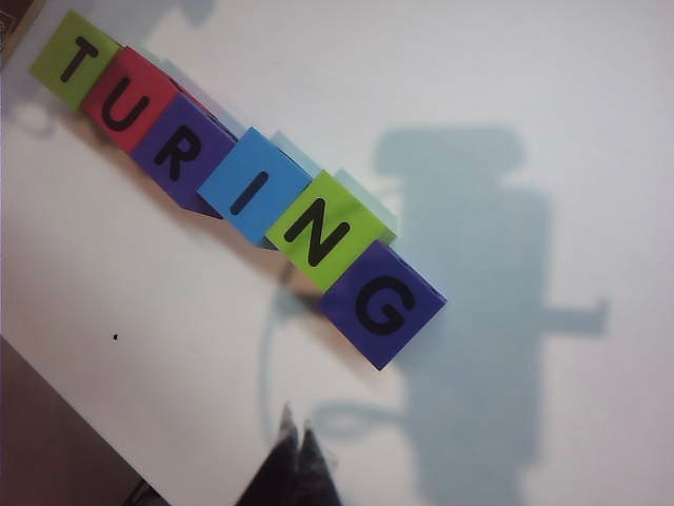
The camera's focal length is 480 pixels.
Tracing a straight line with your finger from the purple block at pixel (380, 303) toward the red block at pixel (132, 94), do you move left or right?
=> Left.
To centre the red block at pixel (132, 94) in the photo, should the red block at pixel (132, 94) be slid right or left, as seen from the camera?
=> Right.
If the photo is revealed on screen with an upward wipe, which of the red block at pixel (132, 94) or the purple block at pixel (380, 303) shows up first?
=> The purple block.
